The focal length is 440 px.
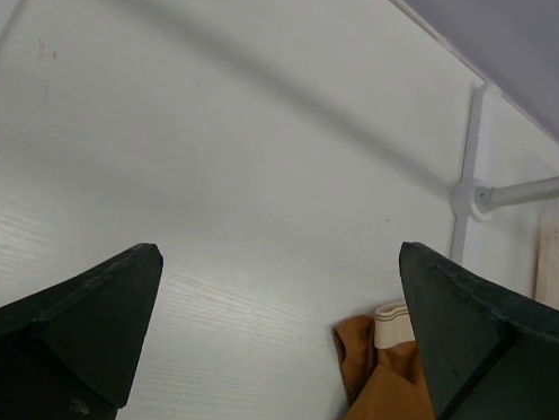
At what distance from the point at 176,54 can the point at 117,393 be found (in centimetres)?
31.9

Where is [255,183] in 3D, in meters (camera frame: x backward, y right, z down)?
(-0.402, -0.022, -0.024)

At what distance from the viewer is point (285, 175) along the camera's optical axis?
0.422 m

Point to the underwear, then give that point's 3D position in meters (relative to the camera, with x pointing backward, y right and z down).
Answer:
(389, 400), at (-0.439, 0.110, 0.190)

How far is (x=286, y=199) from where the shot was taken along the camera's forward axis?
41.9 cm

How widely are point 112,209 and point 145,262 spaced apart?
208 millimetres

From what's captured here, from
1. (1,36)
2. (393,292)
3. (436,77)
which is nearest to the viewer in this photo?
(1,36)

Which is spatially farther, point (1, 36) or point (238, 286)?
point (238, 286)

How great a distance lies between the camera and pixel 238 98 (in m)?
0.404

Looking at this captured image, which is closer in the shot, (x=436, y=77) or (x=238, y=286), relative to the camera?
(x=238, y=286)

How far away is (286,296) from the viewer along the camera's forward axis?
0.404 meters

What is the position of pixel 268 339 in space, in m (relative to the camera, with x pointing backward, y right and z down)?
(-0.388, -0.009, 0.113)

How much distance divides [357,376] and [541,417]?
15.35 inches

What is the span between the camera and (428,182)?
1.780ft

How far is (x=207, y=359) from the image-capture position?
1.165 feet

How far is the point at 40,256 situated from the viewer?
0.987ft

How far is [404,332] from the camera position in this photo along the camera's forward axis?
1.488ft

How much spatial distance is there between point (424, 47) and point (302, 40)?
0.211m
